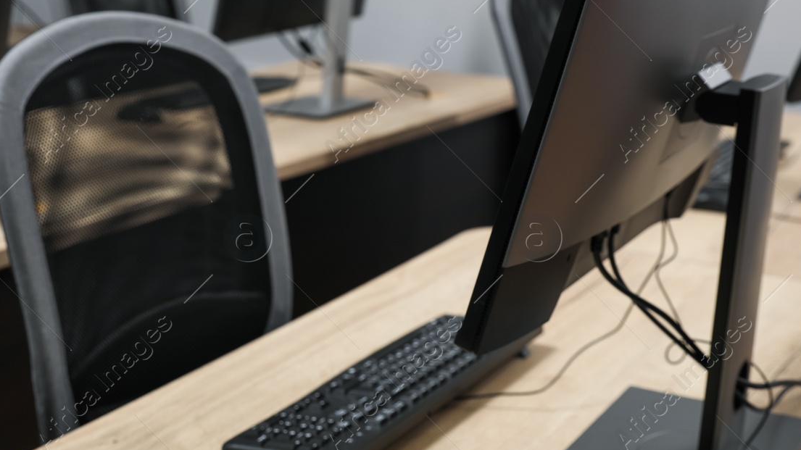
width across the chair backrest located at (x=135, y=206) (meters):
0.44
